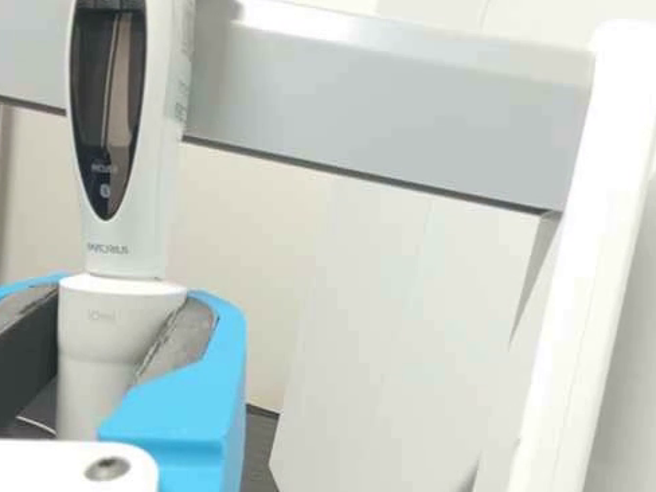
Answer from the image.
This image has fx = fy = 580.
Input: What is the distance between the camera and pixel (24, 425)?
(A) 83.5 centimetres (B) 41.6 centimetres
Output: (A)
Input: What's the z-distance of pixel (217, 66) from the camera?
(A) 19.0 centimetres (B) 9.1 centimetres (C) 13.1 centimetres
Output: (A)
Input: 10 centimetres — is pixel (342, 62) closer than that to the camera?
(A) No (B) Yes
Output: (A)
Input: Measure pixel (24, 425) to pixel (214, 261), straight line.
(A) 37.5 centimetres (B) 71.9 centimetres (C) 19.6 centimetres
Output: (A)
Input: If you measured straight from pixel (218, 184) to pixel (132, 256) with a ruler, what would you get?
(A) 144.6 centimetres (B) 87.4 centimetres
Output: (B)
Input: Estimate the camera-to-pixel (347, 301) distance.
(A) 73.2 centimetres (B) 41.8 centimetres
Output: (B)
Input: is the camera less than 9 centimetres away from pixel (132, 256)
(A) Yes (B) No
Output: (B)
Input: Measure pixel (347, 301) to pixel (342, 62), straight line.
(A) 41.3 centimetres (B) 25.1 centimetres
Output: (B)
